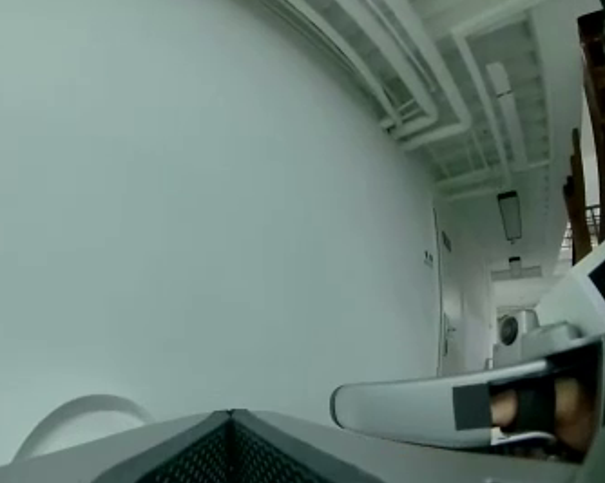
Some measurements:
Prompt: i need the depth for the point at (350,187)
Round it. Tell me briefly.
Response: Depth: 1.3 m.

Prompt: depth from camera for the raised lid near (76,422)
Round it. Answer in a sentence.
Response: I'd estimate 0.3 m.

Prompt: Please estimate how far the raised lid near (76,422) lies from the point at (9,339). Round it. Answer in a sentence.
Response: I'd say 0.2 m.

